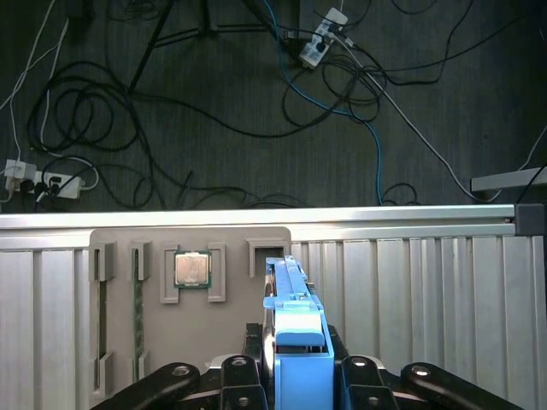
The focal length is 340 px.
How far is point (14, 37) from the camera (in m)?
1.138
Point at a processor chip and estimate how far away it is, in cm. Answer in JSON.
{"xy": [192, 269], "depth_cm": 34.2}
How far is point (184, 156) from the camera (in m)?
1.175
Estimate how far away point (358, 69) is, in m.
1.259
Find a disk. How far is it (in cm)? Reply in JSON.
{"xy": [301, 342], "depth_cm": 12.1}
